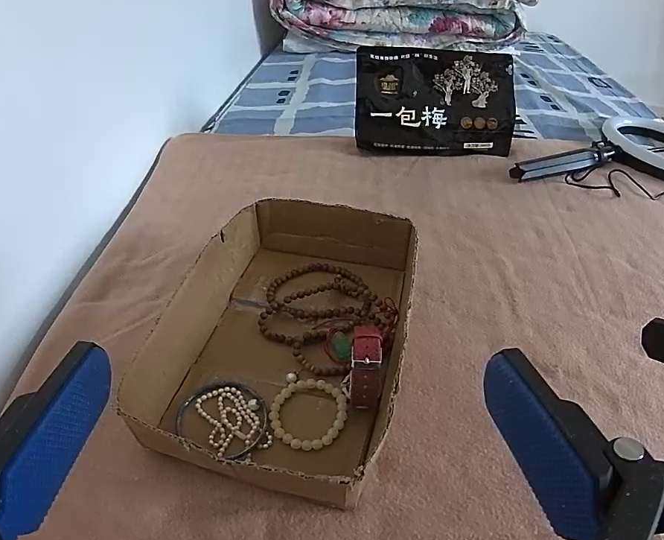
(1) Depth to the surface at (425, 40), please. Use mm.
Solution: About 1157 millimeters
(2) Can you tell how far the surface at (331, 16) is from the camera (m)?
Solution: About 1.092 meters
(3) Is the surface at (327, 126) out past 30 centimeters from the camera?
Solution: Yes
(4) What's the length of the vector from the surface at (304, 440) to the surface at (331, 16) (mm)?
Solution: About 1112 millimeters
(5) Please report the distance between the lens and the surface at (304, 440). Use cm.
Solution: About 31.6 centimeters
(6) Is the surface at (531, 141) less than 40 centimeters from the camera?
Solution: No
